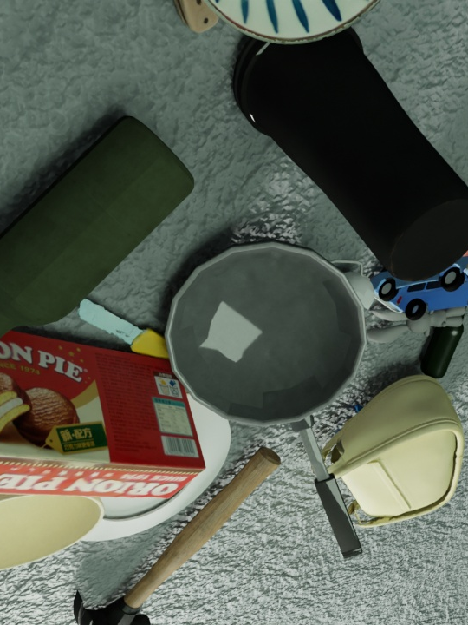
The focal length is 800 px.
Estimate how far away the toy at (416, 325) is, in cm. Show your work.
Edge pixels: (373, 328), (459, 326)
Physical size: about 9.6 cm
Size in the image = sqrt((459 - 373)^2 + (328 - 326)^2) = 86 px
Depth = focal length * physical size / size in the image = 800 * 9.6 / 86 = 89.3 cm
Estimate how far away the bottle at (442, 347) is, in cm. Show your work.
Edge pixels: (453, 308), (431, 377)
Physical size: about 8.5 cm
Size in the image = sqrt((453 - 431)^2 + (377 - 308)^2) = 72 px
Depth = focal length * physical size / size in the image = 800 * 8.5 / 72 = 94.4 cm
